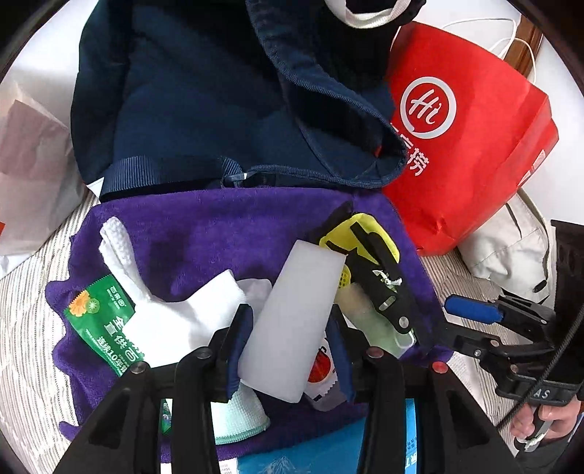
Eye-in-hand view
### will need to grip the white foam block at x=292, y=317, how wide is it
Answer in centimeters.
Something like 3.3 centimeters.

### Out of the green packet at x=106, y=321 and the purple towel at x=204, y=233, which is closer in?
The green packet, by the look of it.

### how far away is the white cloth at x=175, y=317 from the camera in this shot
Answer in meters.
About 0.110 meters from the camera.

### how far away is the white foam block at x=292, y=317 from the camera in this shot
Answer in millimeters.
108 millimeters, roughly.

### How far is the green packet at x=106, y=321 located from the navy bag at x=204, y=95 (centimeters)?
It's about 22.6 centimeters.

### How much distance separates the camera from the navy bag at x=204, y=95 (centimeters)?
Roughly 17.8 centimeters from the viewpoint.

